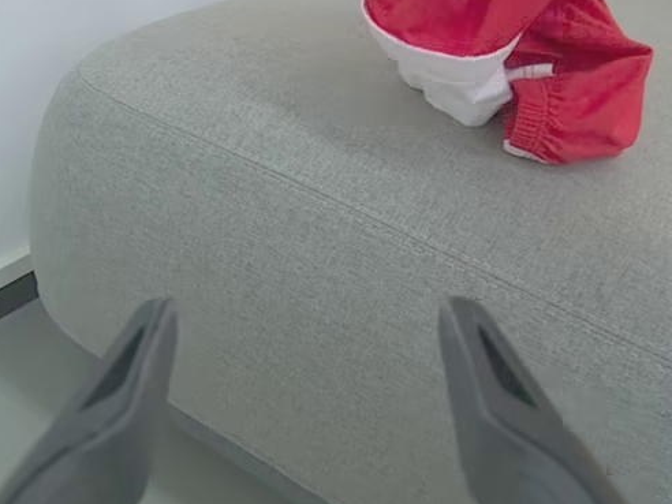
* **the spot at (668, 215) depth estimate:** 40 centimeters
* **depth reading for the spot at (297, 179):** 40 centimeters
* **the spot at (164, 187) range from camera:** 43 centimeters
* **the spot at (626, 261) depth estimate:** 37 centimeters
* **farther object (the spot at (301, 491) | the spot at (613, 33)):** The spot at (301, 491)
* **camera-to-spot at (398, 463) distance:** 41 centimeters
